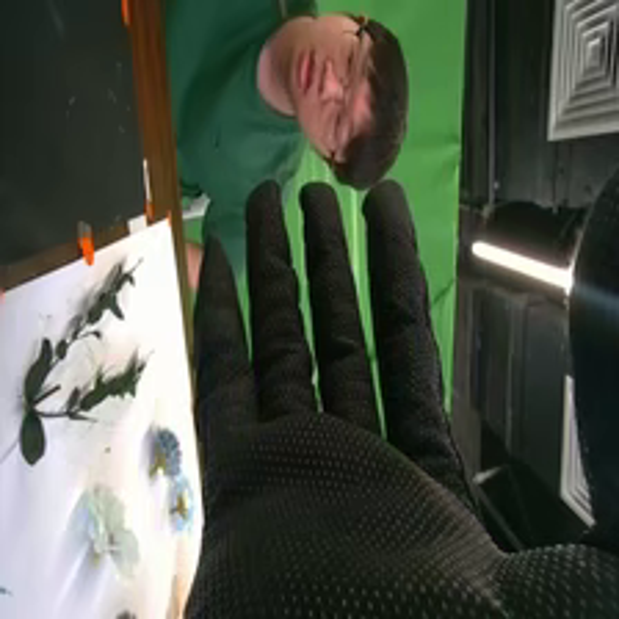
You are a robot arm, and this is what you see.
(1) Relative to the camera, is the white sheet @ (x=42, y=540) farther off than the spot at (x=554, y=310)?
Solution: No
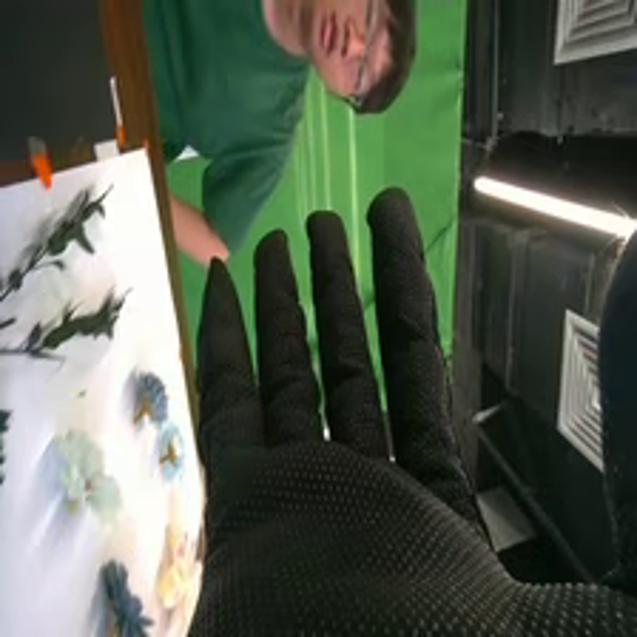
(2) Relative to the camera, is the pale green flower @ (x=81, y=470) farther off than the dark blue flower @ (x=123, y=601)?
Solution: No
